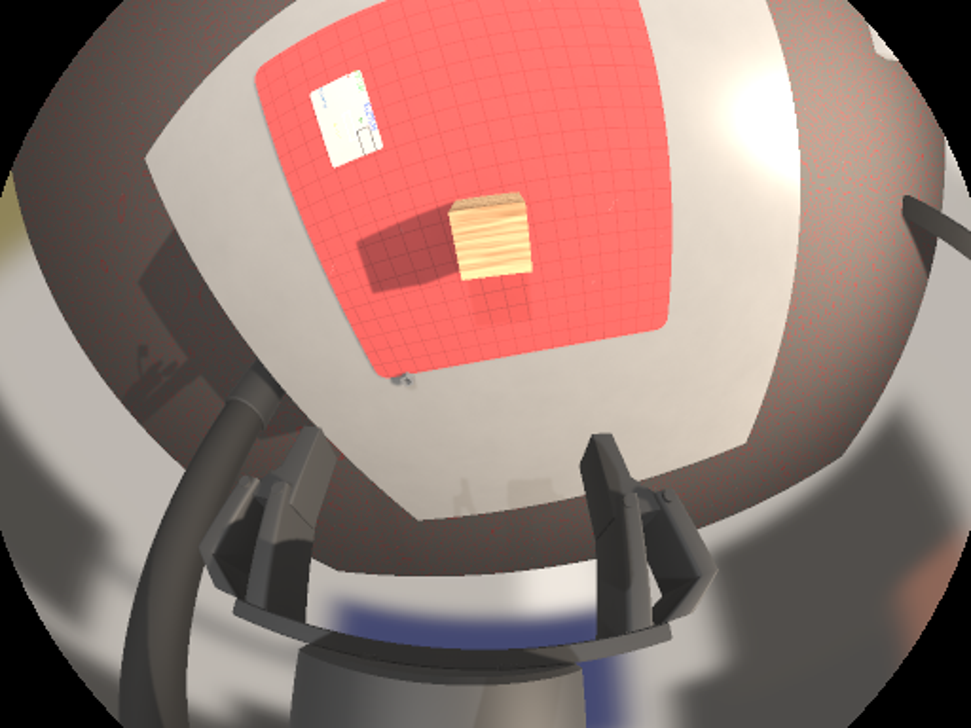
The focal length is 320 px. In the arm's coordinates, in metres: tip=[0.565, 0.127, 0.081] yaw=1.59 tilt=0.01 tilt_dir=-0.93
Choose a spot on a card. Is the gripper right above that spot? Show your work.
Card: pixel (346, 118)
Where the gripper would land: (472, 271)
Error right in the picture ≈ -0.118 m
Error up in the picture ≈ 0.140 m
Picture right, in the arm's axes = (cos(yaw), sin(yaw)) = (cos(1.59), sin(1.59)) = (-0.019, 1.000)
Picture up, in the arm's axes = (-sin(yaw), cos(yaw)) = (-1.000, -0.019)
Move = error right · picture right + error up · picture up = -0.118 · (-0.019, 1.000) + 0.140 · (-1.000, -0.019) = (-0.138, -0.121) m
Goal = tip + move = (0.565, 0.127) + (-0.138, -0.121) = (0.427, 0.006) m
Length of the move = √((-0.138)² + (-0.121)²) = 0.184 m
Lined up (within 0.02 m)? 0.184 ≥ 0.02, so no
